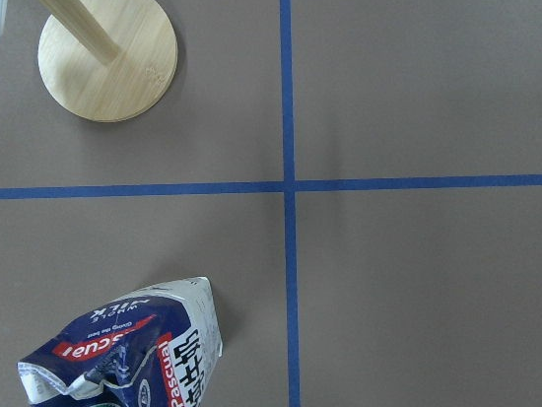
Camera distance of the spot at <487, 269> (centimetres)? It's about 41.3 cm away.
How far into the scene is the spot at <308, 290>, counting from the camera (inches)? 16.2 in or so.
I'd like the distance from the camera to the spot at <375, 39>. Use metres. Depth: 0.423 m.
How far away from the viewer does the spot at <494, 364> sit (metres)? Its depth is about 0.409 m.
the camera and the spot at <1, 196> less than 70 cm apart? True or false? True.
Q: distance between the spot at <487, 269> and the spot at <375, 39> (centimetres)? About 23.1 cm.
